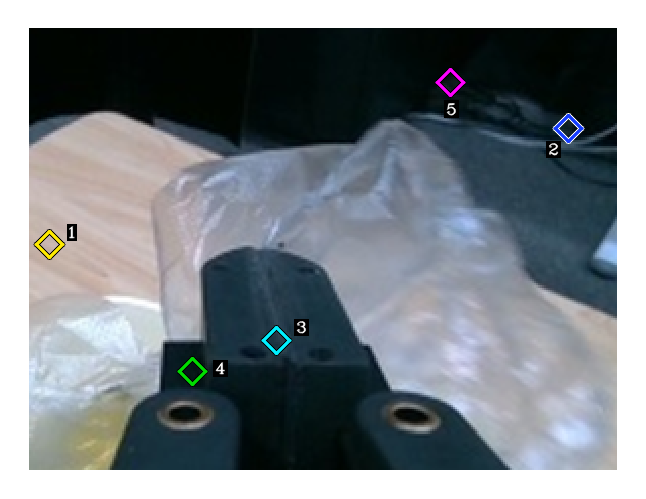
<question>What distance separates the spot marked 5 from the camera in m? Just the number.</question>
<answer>2.19</answer>
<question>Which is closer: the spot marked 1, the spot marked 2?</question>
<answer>spot marked 1</answer>
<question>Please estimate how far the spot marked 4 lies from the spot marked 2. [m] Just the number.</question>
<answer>2.14</answer>
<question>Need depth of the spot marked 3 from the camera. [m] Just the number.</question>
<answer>0.08</answer>
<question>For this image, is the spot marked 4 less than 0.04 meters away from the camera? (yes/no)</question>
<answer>no</answer>
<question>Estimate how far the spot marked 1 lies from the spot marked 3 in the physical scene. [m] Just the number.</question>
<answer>0.43</answer>
